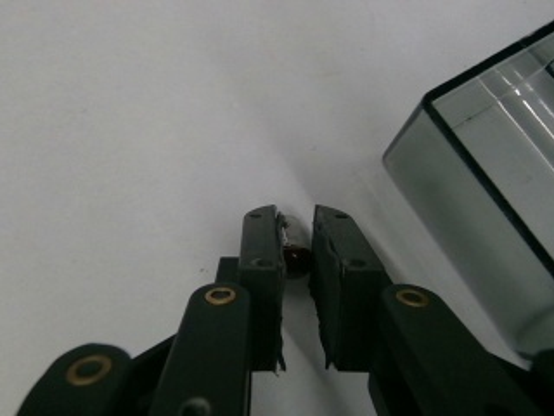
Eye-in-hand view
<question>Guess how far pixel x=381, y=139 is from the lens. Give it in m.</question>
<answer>0.121</answer>
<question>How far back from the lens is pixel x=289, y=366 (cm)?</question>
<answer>10.6</answer>
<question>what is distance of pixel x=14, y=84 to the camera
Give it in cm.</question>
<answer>12.5</answer>
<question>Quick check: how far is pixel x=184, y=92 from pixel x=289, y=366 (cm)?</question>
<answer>9.2</answer>
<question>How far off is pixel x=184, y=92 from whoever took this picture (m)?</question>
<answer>0.125</answer>
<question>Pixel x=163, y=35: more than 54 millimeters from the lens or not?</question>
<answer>Yes.</answer>
